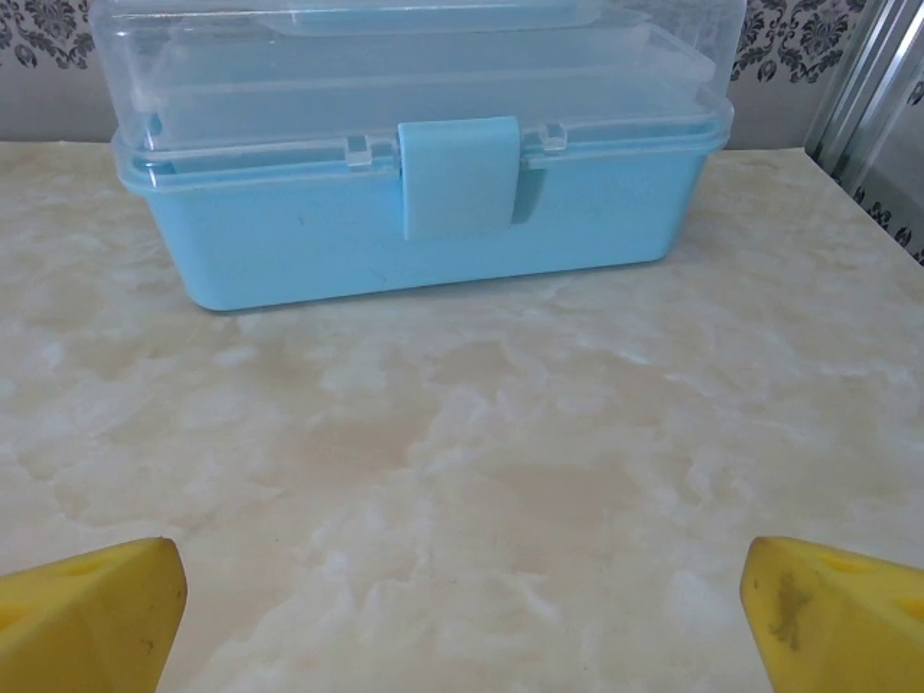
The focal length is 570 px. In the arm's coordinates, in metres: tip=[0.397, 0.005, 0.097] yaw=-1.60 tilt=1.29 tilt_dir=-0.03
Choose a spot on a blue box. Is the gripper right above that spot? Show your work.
Blue box: pixel (419, 217)
Going straight down, the gripper lands: below the image
Gap right in the image ≈ -0.019 m
Gap up in the image ≈ 0.170 m
Image right, in the arm's axes = (cos(yaw), sin(yaw)) = (cos(-1.60), sin(-1.60)) = (-0.029, -1.000)
Image up, in the arm's axes = (-sin(yaw), cos(yaw)) = (1.000, -0.029)
Move = gap right × image right + gap up × image up = -0.019 × (-0.029, -1.000) + 0.170 × (1.000, -0.029) = (0.171, 0.014) m
Target = tip + move = (0.397, 0.005) + (0.171, 0.014) = (0.568, 0.019) m
Length of the move = √(0.171² + 0.014²) = 0.172 m
Lined up (within 0.02 m)? 0.172 ≥ 0.02, so no
